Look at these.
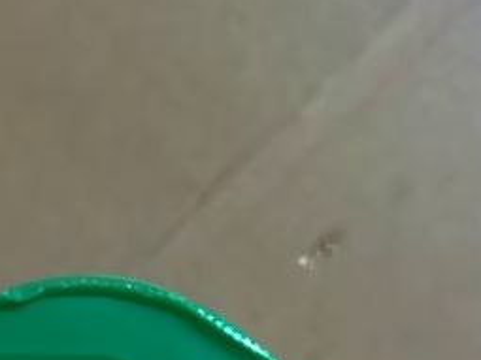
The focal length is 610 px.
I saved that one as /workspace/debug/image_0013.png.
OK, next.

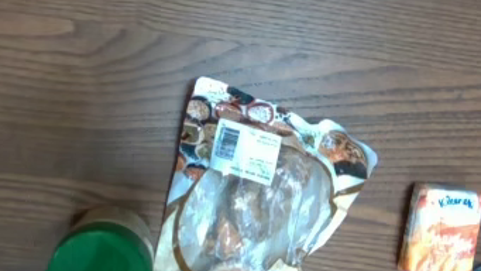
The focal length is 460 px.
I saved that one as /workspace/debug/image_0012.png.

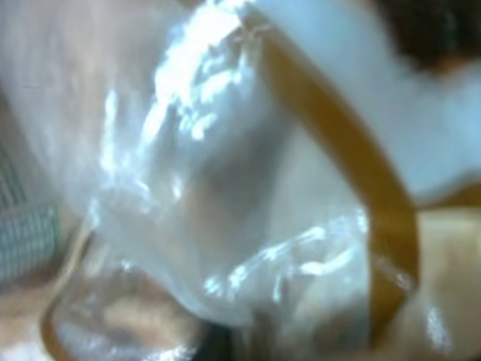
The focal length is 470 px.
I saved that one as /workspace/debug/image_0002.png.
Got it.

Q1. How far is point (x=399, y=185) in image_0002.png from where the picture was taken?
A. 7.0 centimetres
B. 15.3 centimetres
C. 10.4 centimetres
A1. A

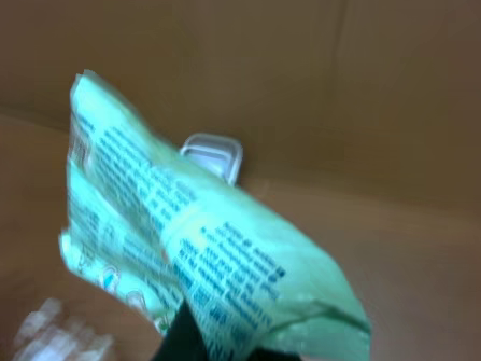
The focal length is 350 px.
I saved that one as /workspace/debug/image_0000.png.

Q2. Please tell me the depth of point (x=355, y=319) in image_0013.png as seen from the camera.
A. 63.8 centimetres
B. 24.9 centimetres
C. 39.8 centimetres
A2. B

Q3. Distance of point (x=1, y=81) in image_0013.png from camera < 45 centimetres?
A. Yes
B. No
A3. A

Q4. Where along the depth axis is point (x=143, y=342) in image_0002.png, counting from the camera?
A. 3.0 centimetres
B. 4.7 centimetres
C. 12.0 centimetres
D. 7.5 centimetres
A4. C

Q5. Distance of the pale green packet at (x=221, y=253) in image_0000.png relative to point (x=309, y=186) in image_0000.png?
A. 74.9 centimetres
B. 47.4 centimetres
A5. B

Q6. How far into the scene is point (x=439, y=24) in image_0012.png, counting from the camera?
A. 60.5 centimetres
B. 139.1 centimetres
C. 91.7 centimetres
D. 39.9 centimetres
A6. D

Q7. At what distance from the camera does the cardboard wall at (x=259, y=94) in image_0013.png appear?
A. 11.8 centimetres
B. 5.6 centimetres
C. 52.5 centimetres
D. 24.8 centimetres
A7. D

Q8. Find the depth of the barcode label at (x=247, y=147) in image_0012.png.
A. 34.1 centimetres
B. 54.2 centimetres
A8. A

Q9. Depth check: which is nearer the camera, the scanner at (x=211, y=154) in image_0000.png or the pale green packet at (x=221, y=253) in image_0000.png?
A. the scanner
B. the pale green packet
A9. B

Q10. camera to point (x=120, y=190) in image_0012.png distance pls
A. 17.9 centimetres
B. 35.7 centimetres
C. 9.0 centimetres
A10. B

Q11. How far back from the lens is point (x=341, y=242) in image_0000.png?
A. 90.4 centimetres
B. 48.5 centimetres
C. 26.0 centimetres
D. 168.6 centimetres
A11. B

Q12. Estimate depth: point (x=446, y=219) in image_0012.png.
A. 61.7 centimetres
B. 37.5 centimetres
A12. B

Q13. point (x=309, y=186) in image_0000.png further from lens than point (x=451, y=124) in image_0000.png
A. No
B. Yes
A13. B

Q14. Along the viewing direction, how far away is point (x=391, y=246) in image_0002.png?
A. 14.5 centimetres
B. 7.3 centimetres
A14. B

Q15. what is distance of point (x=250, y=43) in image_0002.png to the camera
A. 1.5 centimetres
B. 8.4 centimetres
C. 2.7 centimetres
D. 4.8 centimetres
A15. B

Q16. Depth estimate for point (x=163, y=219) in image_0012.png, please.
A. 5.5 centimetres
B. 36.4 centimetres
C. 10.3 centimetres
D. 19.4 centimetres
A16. B

